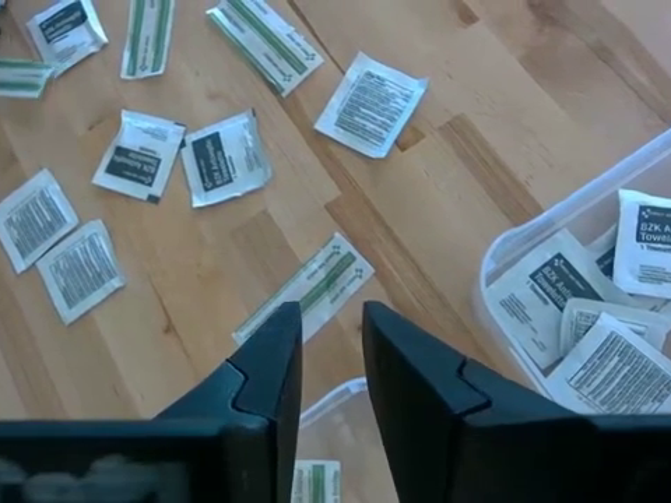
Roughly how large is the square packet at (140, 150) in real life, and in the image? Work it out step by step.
Physical span ≈ 5.5 cm
Edges: (125, 193), (152, 117)
Span in pixels = √((152 − 125)² + (193 − 117)²) = 81 px
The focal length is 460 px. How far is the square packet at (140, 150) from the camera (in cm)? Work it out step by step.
Distance from the camera = focal length × physical span ÷ span in pixels = 460 × 5.5 ÷ 81 = 31.2 cm
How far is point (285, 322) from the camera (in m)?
0.09
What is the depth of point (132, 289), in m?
0.29
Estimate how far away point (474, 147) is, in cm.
26.6
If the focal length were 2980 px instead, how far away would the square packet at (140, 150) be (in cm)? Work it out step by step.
Distance from the camera = focal length × physical span ÷ span in pixels = 2980 × 5.5 ÷ 81 = 202.3 cm
